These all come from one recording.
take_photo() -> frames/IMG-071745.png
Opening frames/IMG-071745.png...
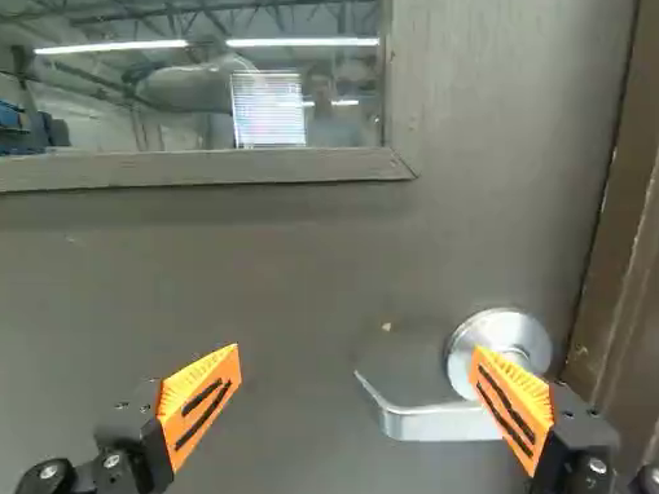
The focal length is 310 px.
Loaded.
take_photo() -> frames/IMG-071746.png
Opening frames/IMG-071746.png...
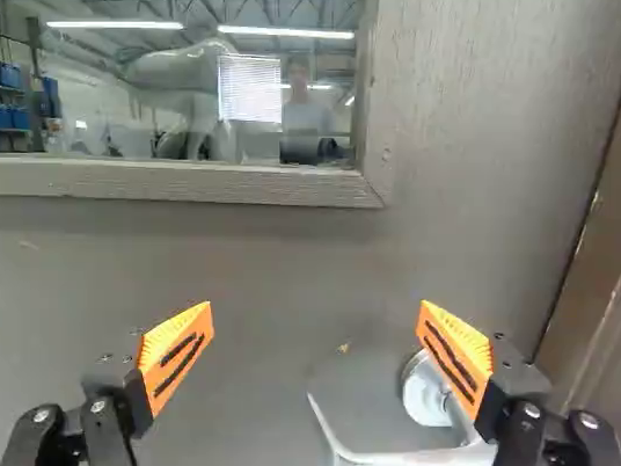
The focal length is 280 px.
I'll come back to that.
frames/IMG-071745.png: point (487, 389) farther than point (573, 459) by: 5.7 centimetres.
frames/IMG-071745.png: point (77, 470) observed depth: 10.3 centimetres.
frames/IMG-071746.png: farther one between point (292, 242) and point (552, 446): Point (292, 242).
